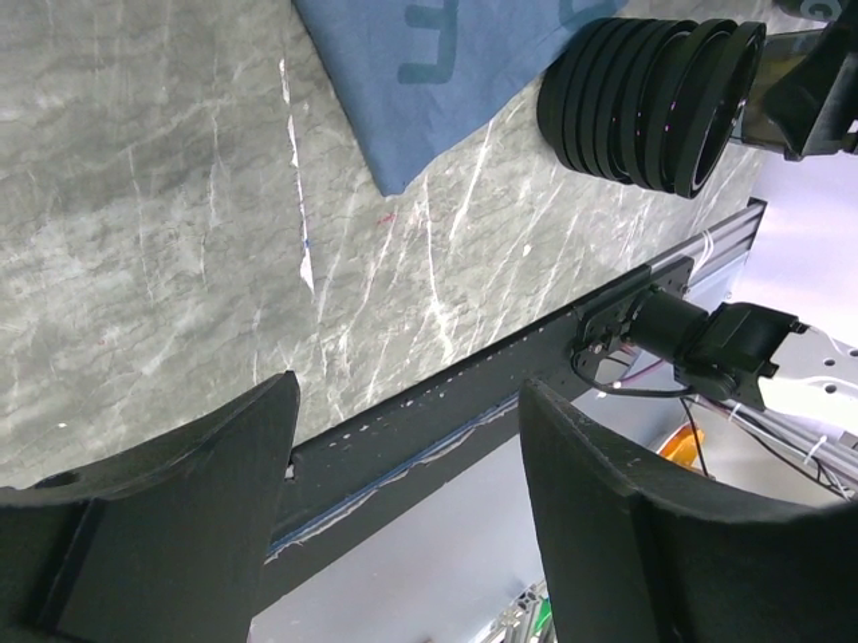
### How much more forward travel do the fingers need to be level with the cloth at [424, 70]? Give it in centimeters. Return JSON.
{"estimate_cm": 16.9}

